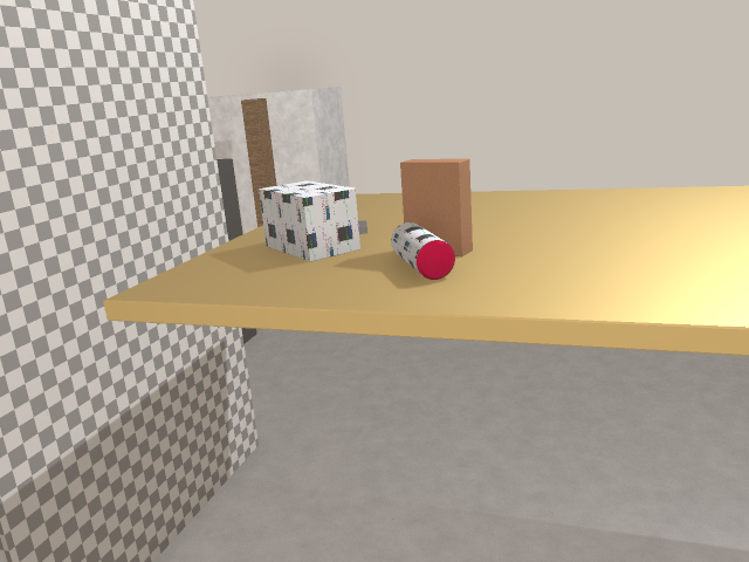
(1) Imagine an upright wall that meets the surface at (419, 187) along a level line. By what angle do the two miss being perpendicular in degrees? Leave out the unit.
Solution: 90
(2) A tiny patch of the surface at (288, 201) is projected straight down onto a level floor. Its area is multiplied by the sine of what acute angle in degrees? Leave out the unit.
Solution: 1
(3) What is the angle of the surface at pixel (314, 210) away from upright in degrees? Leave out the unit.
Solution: 0
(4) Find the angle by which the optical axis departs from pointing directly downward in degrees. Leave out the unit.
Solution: 73
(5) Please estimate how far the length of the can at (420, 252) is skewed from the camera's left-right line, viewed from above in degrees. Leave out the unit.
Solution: 76
